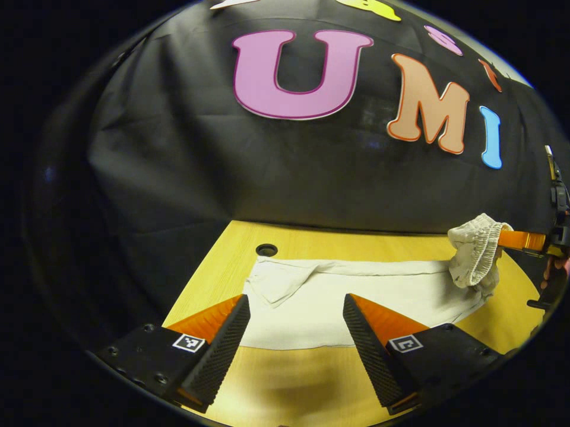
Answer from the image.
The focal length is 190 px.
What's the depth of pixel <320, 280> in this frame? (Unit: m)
Depth: 0.365m.
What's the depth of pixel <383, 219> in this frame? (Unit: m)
Depth: 0.501m.
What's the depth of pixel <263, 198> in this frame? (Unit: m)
Depth: 0.494m.
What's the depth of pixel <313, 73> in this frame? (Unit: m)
Depth: 0.303m.
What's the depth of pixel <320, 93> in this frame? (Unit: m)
Depth: 0.326m.
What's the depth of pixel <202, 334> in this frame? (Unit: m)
Depth: 0.084m.
